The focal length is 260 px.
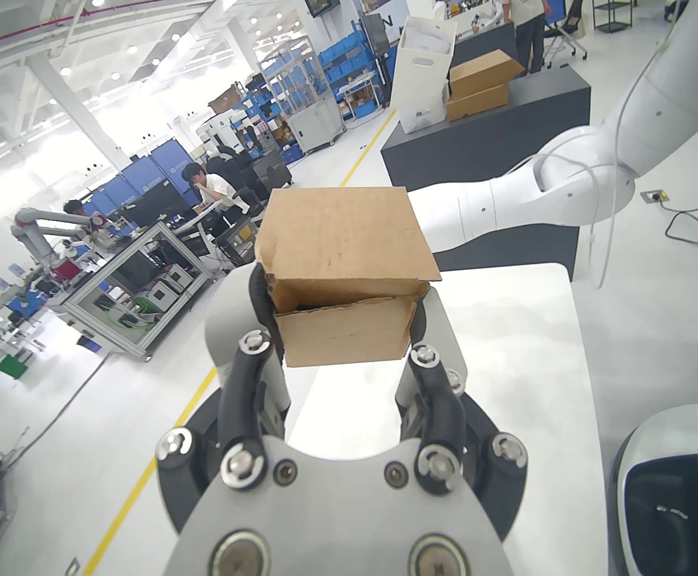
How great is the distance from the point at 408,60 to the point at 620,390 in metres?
1.48

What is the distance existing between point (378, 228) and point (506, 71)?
3.792ft

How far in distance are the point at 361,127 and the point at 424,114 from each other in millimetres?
5561

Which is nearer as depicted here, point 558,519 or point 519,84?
point 558,519

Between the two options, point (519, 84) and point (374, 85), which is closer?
point (519, 84)

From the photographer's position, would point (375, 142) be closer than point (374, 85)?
Yes

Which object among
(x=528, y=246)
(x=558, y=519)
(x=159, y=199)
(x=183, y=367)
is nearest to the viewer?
(x=558, y=519)

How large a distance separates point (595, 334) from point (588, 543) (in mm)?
1098

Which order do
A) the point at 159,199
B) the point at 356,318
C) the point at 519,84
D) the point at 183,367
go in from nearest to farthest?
1. the point at 356,318
2. the point at 519,84
3. the point at 183,367
4. the point at 159,199

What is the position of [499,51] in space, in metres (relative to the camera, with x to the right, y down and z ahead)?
(0.640, -0.967, 0.965)

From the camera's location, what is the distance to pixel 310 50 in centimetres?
579.5

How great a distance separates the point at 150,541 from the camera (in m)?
1.27

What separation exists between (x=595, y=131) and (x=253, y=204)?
391.2 cm

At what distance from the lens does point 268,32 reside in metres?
6.11

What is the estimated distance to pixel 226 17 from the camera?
579.8cm

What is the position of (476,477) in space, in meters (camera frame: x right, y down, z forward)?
(0.038, 0.052, 0.070)

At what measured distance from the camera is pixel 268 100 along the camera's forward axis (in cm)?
602.8

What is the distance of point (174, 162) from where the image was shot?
584.8 centimetres

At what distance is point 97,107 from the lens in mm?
5097

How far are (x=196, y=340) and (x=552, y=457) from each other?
107.78 inches

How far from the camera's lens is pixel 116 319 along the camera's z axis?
2478 millimetres

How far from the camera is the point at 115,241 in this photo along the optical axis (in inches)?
112.49

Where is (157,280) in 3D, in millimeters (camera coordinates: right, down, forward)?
(-2020, -120, 2817)
